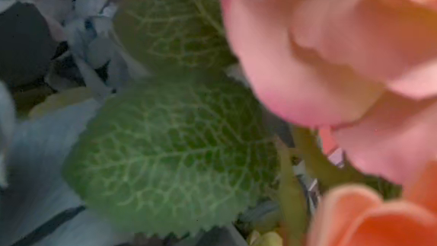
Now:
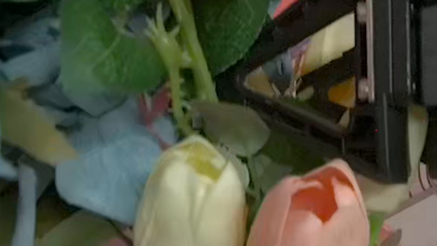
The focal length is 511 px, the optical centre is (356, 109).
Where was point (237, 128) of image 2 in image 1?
moved
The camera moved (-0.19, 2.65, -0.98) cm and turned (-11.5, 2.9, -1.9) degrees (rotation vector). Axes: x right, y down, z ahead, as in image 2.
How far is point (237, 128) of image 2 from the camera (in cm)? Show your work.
In image 1: it moved, so can't triangulate
Depth by eye: about 15.0 cm
